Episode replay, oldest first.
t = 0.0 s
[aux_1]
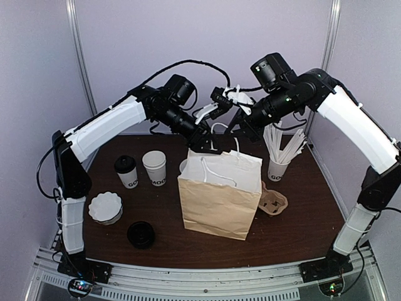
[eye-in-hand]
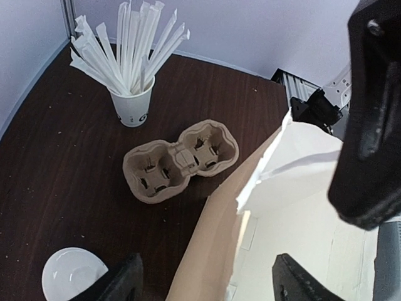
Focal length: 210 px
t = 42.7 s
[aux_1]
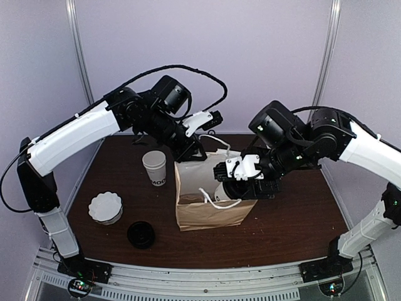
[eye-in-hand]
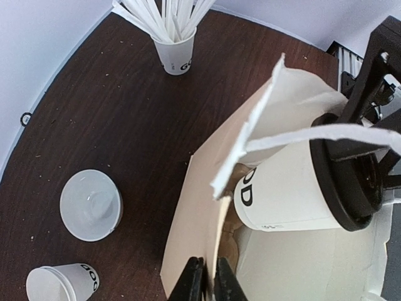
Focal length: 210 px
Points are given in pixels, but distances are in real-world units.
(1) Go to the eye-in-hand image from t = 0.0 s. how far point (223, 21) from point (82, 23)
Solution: 16.0 in
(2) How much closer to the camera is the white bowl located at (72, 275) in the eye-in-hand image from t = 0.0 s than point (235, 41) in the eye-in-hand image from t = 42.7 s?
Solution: 8.9 in
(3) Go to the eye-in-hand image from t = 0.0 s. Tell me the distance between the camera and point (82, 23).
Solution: 8.8 in
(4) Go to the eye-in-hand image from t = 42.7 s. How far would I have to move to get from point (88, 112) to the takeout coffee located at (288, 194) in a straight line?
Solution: 17.3 in
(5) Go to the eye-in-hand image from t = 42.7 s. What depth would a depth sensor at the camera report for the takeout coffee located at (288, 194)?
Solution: 5.4 in
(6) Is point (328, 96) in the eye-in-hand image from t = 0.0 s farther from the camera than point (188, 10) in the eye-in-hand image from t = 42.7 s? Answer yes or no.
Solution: Yes
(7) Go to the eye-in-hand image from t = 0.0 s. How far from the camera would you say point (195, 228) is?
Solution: 13.3 in
